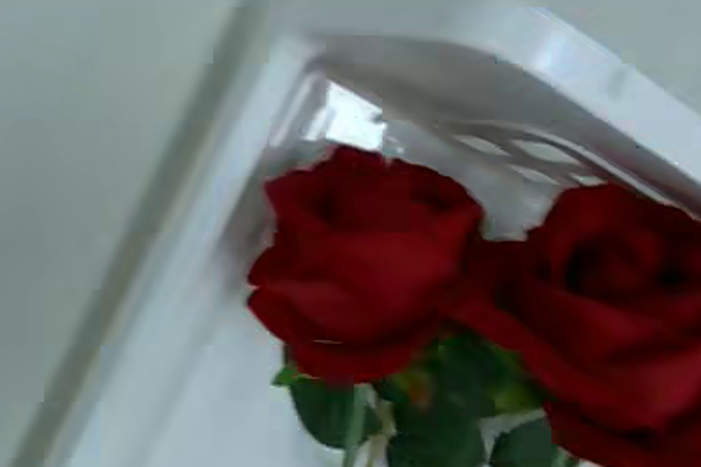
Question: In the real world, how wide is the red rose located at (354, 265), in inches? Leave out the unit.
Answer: 2.3

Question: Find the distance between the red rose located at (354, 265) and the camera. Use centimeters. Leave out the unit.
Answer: 20.4

